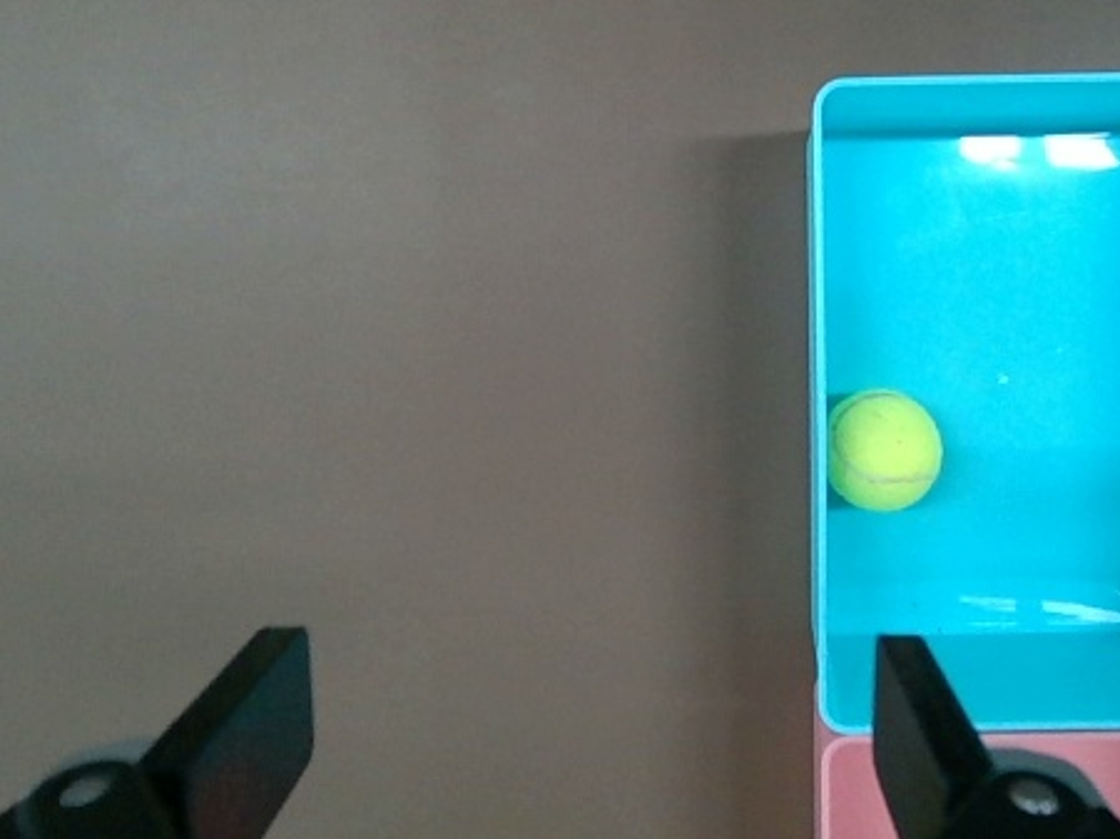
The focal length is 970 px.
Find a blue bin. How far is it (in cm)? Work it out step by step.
Position in the image: (1059, 83)
Edge pixels: (1063, 77), (1067, 729)
Span in the image = sqrt((1067 - 1063)^2 + (729 - 77)^2) = 652 px
Real span: about 32.1 cm
Depth = focal length * real span / span in the image = 970 * 32.1 / 652 = 47.8 cm
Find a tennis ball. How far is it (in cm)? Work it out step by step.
Position in the image: (882, 446)
Edge pixels: (886, 392), (886, 511)
Span in the image = 511 - 392 = 119 px
Real span: about 6.3 cm
Depth = focal length * real span / span in the image = 970 * 6.3 / 119 = 51.4 cm
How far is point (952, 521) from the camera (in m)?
0.565
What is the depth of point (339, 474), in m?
0.572
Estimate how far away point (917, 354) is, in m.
0.563
